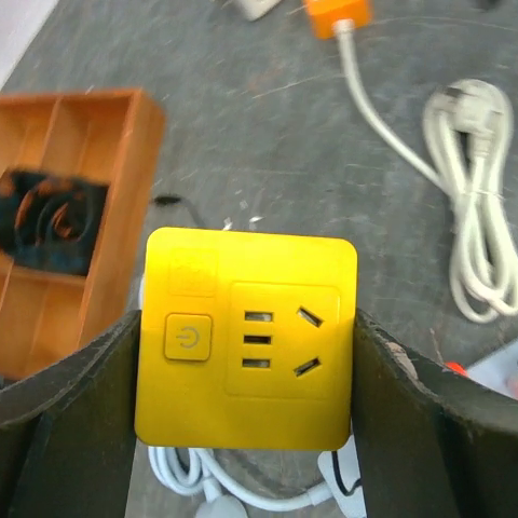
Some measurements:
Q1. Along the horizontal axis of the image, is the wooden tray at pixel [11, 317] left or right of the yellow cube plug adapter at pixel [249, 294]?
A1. Left

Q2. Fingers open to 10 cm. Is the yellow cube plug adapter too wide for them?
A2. No

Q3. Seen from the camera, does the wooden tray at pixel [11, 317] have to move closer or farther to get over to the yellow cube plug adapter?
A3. Closer

